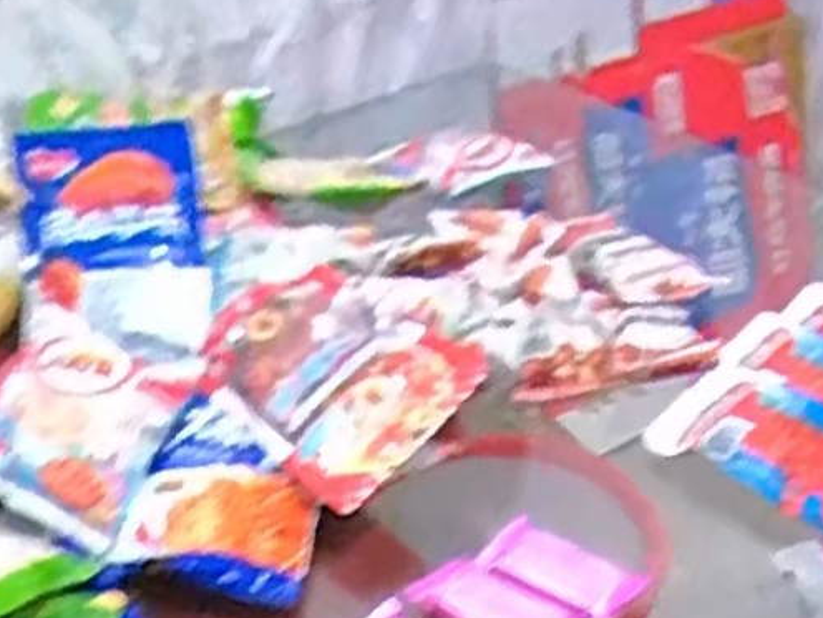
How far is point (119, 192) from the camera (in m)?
0.706
